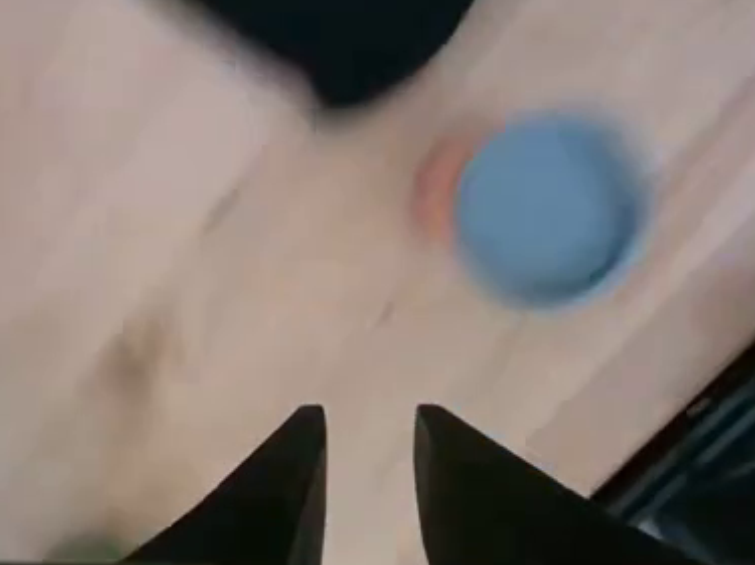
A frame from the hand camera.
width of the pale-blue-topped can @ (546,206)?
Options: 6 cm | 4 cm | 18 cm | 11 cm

6 cm

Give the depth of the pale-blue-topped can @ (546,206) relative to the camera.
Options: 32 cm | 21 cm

21 cm

